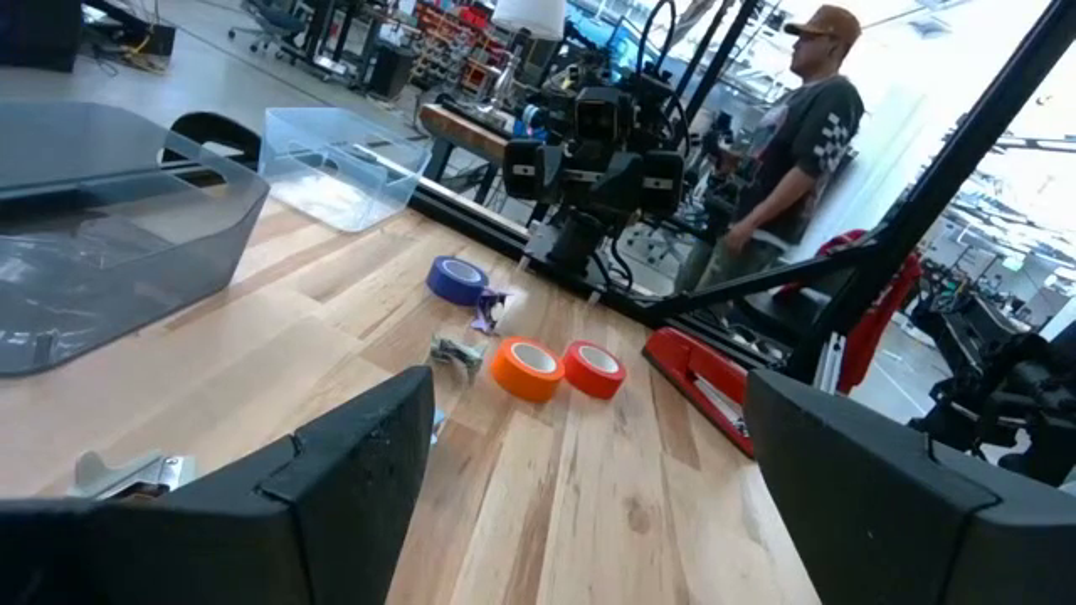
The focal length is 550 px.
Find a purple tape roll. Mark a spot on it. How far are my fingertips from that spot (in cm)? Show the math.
Where the fingertips would meet: at (592, 402), depth ≈ 11.0 cm
Purple tape roll: at (458, 279), depth ≈ 55.4 cm
Ahead = object depth - fingertip depth = 55.4 - 11.0 = 44.4 cm
Right of the fingertips ≈ -9.5 cm
Down from the fingertips ≈ -4.7 cm
Distance = sqrt(ahead^2 + right^2 + down^2) = sqrt(44.4^2 + (-9.5)^2 + (-4.7)^2) = 45.6 cm
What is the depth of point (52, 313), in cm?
26.1
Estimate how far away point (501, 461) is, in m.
0.377
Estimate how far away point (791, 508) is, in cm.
9.1
